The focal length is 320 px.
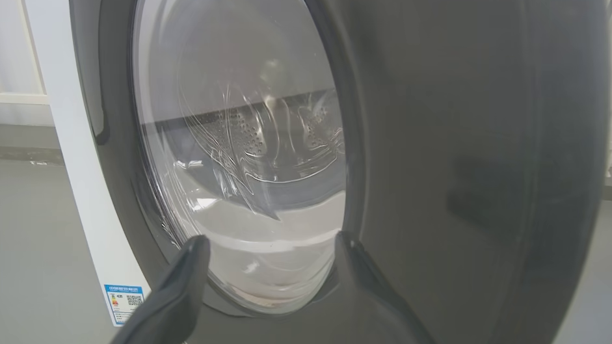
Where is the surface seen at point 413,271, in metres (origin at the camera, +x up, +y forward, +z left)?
(-0.037, 0.123, -0.040)

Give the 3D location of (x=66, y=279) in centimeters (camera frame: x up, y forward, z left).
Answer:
(-24.4, 67.5, 53.9)

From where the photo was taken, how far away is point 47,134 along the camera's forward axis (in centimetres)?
115.1

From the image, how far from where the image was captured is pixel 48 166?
3.680ft

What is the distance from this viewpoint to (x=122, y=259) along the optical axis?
0.49 meters

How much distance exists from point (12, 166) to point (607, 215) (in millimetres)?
2241

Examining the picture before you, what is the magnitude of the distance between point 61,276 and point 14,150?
2.222 feet

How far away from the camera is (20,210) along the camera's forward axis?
880 millimetres

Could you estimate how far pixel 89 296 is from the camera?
643 mm

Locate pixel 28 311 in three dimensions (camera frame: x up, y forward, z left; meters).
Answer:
(-0.281, 0.589, 0.558)

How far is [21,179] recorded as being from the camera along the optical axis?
1021mm

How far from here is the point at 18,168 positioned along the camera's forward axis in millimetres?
1072

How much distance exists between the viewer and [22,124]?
1.18 metres

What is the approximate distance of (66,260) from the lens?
726 mm

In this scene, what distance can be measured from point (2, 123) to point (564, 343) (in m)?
1.88
